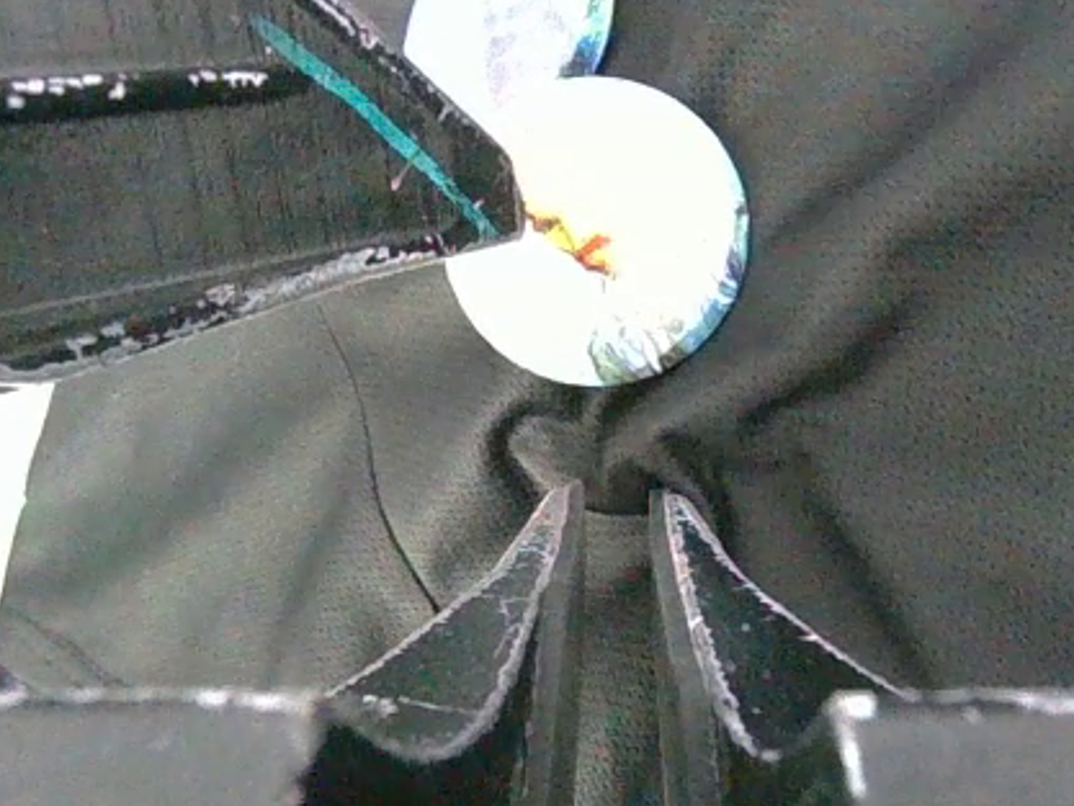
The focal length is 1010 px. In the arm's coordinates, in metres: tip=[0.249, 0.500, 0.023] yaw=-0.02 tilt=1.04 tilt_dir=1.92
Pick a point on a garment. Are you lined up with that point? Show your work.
Garment: at (1062, 52)
Where the gripper would land if lowered vertically: (631, 517)
Error right in the image: about 0.063 m
Error up in the image: about 0.058 m
Image right, in the arm's axes = (cos(yaw), sin(yaw)) = (cos(-0.02), sin(-0.02)) = (1.000, -0.020)
Image up, in the arm's axes = (-sin(yaw), cos(yaw)) = (0.020, 1.000)
Move = error right * image right + error up * image up = 0.063 * (1.000, -0.020) + 0.058 * (0.020, 1.000) = (0.064, 0.057) m
Target = tip + move = (0.249, 0.500) + (0.064, 0.057) = (0.313, 0.557) m
Distance to move = sqrt(0.064^2 + 0.057^2) = 0.086 m
Lined up (within 0.02 m)? 0.086 >= 0.02, so no
